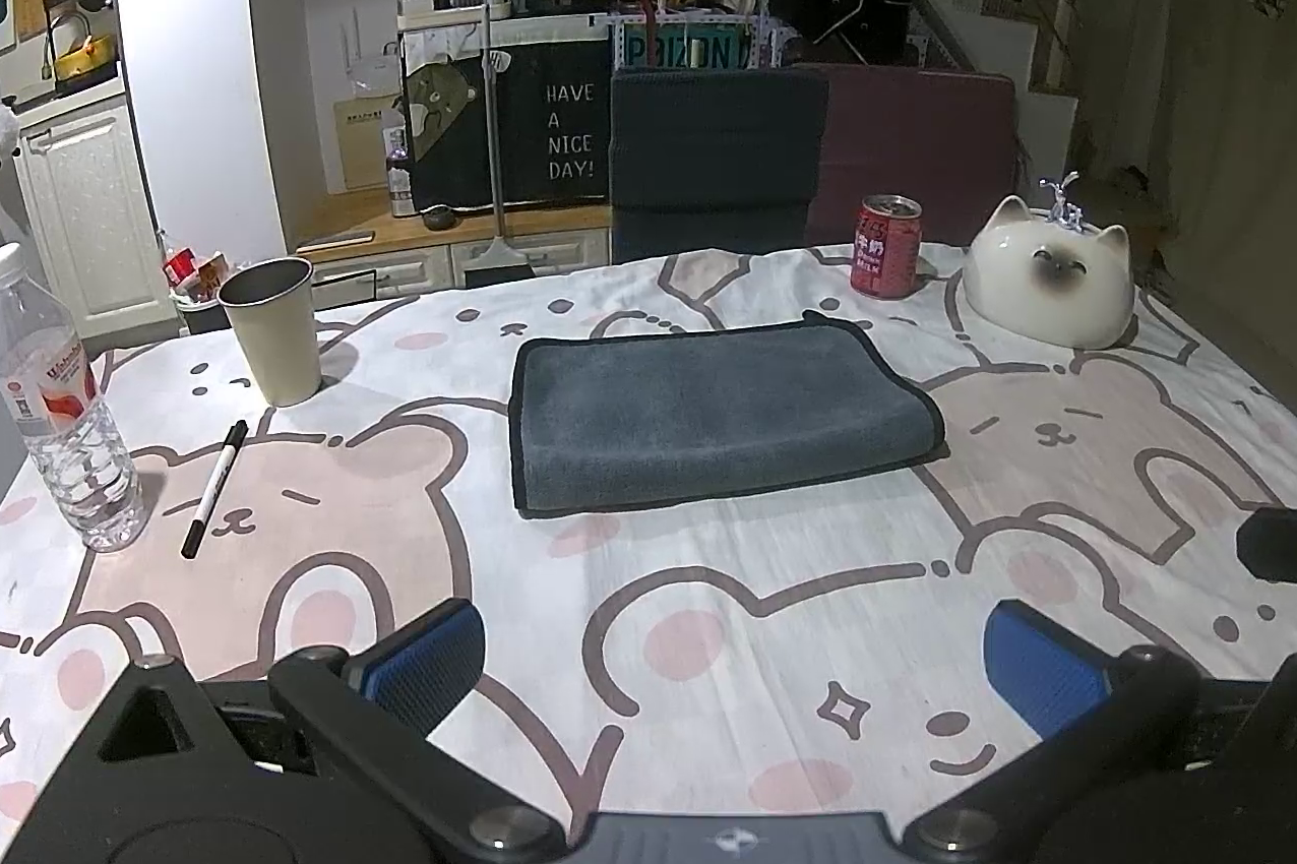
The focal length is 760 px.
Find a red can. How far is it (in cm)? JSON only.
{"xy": [886, 245], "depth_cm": 69.9}
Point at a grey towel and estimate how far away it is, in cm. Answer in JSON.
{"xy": [717, 411], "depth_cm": 55.4}
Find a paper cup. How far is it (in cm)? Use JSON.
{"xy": [274, 329], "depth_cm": 50.3}
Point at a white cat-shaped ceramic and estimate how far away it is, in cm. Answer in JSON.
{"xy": [1052, 284], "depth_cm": 65.0}
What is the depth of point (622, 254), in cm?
136.4
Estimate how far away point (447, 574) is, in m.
0.424
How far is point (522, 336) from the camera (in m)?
0.645
